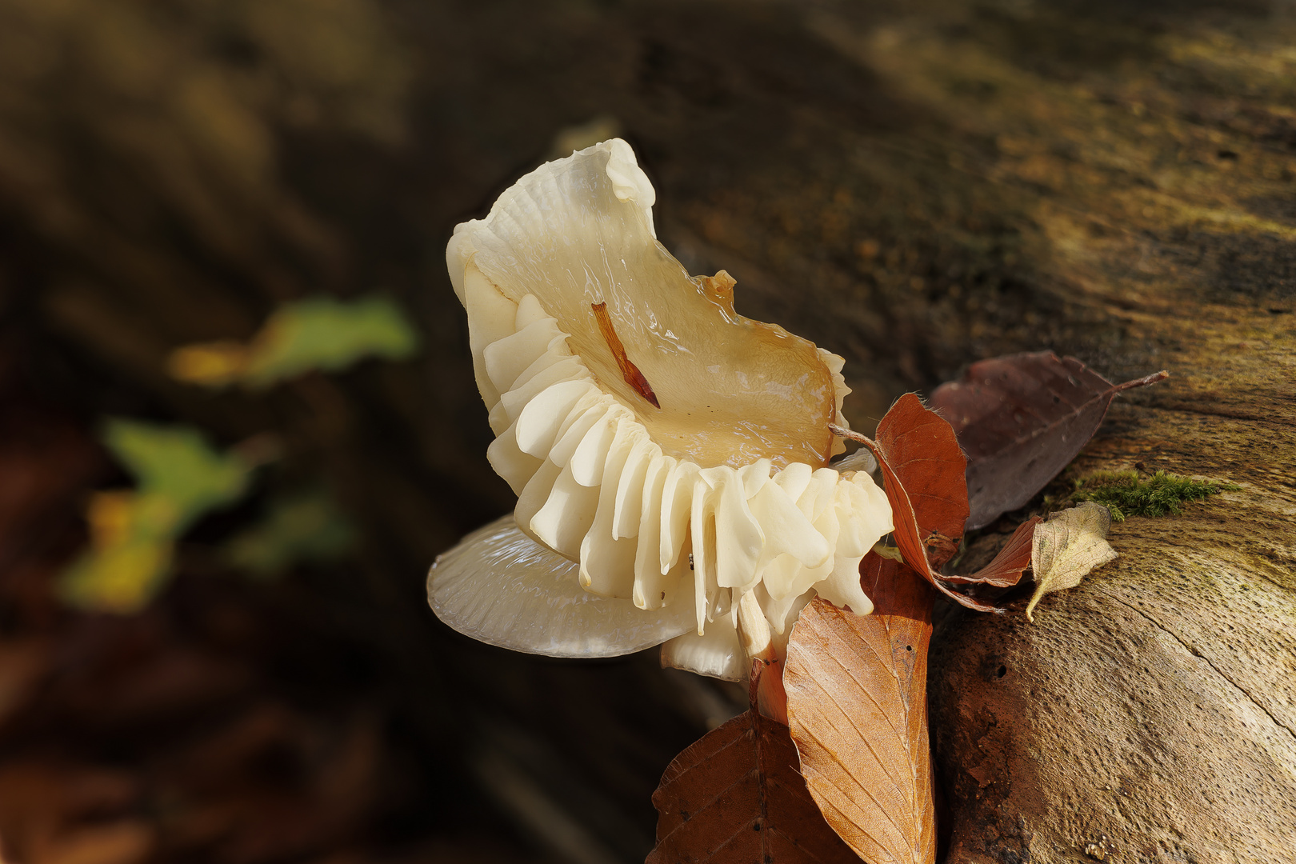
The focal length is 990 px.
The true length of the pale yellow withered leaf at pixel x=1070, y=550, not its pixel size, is 19mm.
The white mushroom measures 69mm across.
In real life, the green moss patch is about 27mm long.
